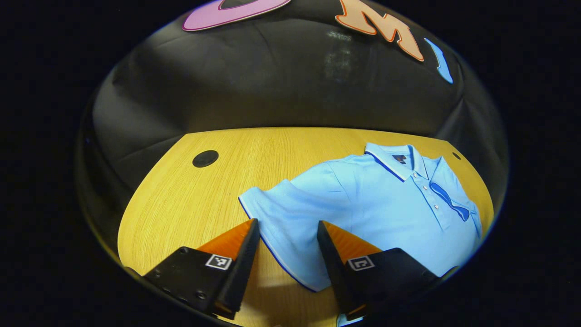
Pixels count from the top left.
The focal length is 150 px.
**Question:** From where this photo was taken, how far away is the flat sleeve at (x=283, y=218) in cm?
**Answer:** 15.5

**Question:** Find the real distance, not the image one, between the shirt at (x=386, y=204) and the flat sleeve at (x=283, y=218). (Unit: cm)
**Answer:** 14.2

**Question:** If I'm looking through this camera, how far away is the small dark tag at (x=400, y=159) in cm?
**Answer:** 24.4

